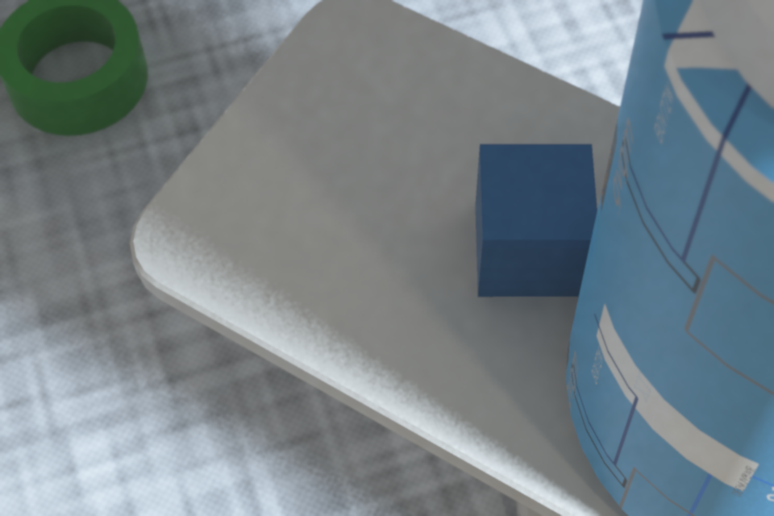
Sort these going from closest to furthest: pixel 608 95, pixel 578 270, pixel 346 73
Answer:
pixel 578 270
pixel 346 73
pixel 608 95

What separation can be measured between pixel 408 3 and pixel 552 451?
0.23 metres

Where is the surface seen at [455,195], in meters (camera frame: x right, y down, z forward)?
(0.016, -0.015, 0.330)

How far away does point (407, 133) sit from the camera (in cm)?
34.0

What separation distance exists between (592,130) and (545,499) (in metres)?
0.10

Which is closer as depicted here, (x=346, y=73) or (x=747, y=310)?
(x=747, y=310)

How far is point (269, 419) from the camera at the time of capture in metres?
0.41

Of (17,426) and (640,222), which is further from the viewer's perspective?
(17,426)

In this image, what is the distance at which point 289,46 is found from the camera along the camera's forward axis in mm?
354

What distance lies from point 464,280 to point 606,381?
0.07 meters

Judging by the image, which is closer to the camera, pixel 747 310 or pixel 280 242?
pixel 747 310

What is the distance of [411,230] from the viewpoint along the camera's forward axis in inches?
12.82

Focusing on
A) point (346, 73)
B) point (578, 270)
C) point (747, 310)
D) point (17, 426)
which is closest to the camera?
point (747, 310)

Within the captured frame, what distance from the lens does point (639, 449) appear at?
0.26m

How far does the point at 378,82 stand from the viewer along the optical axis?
348 millimetres

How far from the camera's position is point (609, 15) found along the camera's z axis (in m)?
0.48

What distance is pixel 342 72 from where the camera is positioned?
34.9cm

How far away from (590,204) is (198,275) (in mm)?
91

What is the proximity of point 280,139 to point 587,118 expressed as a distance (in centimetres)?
7.5

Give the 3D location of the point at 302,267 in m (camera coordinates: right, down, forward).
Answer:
(-0.019, 0.002, 0.321)

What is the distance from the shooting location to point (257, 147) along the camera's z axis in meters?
0.34

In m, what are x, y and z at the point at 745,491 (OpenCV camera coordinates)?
(0.062, 0.041, 0.242)

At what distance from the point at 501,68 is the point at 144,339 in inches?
5.64
